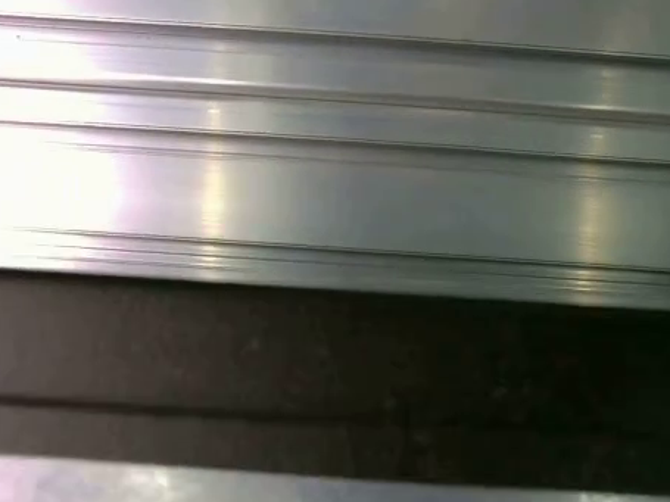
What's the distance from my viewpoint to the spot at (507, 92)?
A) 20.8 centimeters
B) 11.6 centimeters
A
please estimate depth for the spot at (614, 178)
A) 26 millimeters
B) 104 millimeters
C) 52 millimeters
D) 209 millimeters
D
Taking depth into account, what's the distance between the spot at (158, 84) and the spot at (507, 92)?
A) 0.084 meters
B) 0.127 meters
B
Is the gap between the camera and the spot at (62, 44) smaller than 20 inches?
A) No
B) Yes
B
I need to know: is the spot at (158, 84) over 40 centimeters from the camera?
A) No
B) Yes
A
